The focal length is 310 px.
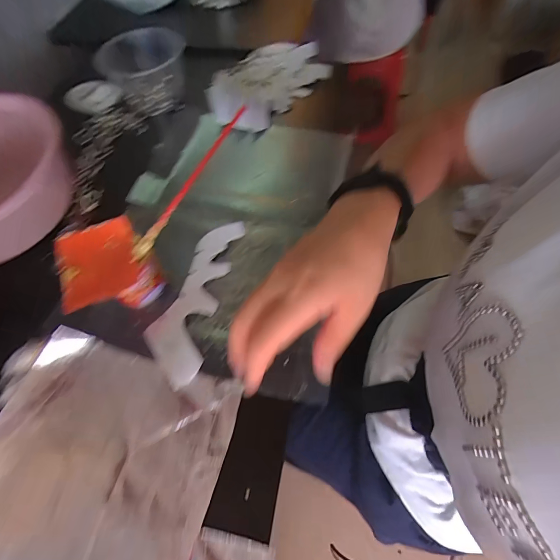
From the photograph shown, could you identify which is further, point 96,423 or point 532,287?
point 96,423

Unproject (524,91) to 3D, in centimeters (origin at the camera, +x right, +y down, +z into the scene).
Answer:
(20.0, -15.4, 25.7)

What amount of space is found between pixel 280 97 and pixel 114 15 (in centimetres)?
46.3

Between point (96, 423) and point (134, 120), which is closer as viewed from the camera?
point (96, 423)

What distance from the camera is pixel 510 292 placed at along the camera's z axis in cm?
20.0

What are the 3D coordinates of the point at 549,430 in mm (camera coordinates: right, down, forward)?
(138, 77, 161)

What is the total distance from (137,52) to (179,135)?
0.487 ft

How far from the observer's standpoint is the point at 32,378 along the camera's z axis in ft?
1.134

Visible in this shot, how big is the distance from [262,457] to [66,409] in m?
0.226

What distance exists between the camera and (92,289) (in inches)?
13.40

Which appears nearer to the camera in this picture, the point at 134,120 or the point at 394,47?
the point at 134,120

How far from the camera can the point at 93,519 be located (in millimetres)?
311

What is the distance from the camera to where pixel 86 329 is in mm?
375

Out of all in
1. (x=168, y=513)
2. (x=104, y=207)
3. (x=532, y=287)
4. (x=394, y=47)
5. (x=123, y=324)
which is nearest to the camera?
(x=532, y=287)

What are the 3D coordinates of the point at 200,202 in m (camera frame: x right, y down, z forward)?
(-0.124, -0.121, 0.493)

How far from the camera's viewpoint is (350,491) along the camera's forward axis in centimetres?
43.2

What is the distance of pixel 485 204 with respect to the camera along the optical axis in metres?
1.056

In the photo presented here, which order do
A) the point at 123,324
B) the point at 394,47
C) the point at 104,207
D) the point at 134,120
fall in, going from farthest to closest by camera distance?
1. the point at 394,47
2. the point at 134,120
3. the point at 104,207
4. the point at 123,324

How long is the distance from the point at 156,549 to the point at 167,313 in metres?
0.236

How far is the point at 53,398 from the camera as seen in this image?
349mm

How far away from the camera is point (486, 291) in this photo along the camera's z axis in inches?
8.44

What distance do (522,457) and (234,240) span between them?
372mm

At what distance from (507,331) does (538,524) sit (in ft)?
0.326
